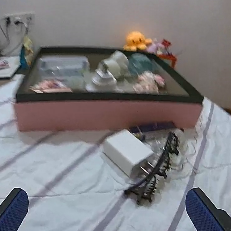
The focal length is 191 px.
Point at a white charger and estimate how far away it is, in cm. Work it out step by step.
Pixel: (128, 152)
Endpoints: (109, 137), (142, 165)
Span in pixels = √((142 - 109)² + (165 - 137)²) = 43 px
True span ≈ 5.2 cm
Depth = focal length · true span / span in pixels = 191 · 5.2 / 43 = 23.1 cm
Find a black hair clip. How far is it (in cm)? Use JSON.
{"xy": [153, 178], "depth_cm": 19.9}
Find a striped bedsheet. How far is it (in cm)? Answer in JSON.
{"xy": [54, 219], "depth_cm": 15.9}
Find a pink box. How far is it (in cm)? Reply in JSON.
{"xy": [107, 113], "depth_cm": 25.7}
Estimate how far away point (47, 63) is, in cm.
30.5
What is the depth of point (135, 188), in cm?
19.0
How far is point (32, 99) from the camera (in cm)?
22.7
